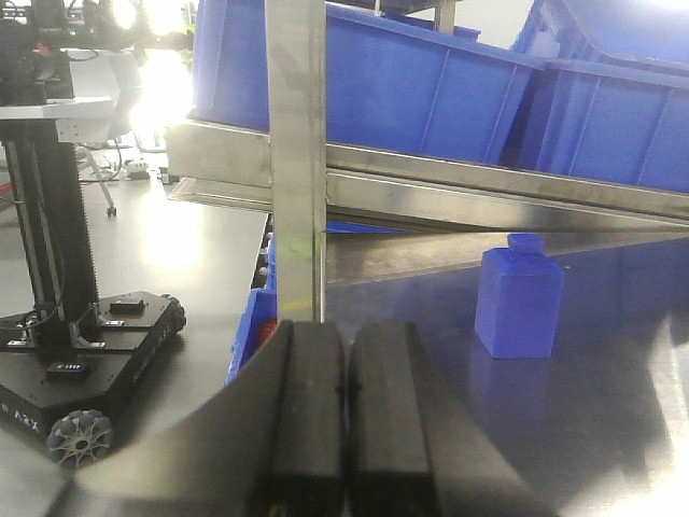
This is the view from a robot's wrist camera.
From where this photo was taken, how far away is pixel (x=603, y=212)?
~0.692 m.
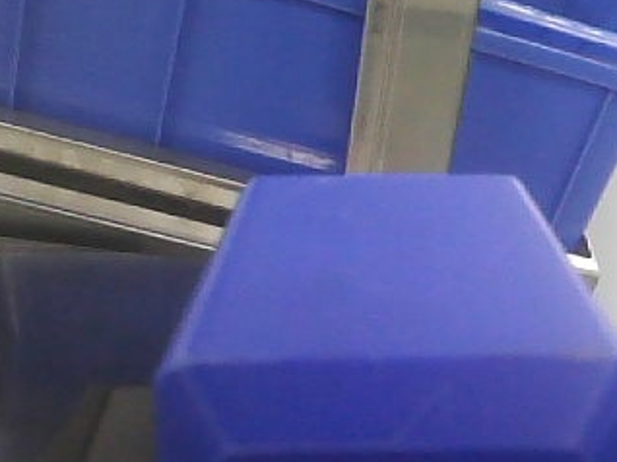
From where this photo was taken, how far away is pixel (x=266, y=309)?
~0.082 m.
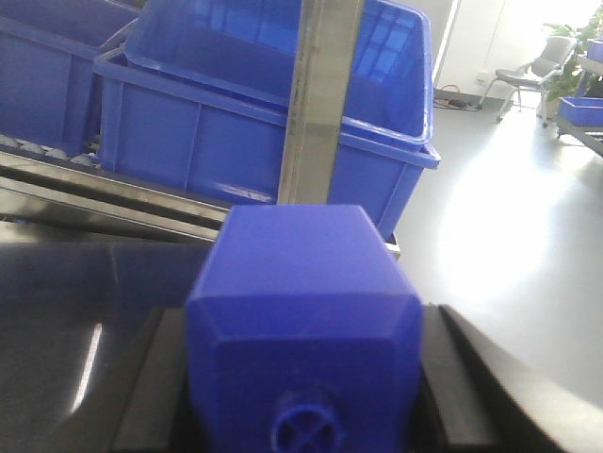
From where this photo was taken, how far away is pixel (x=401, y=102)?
~0.788 m.
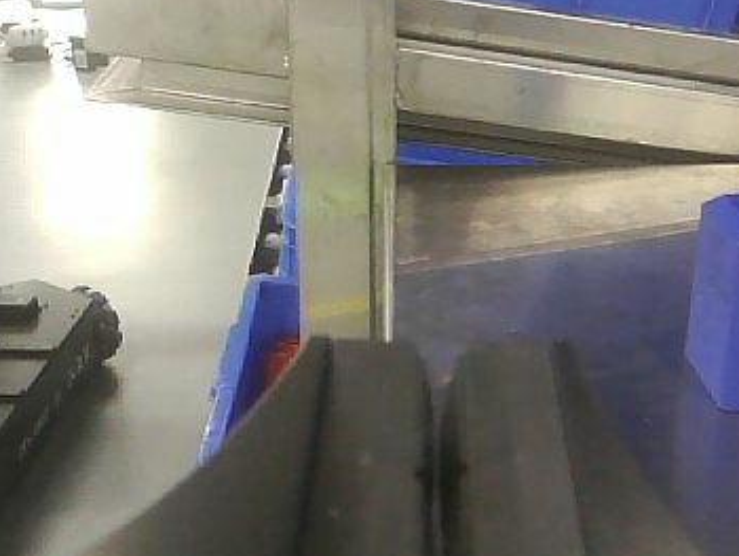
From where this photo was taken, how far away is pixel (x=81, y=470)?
~1.679 m.
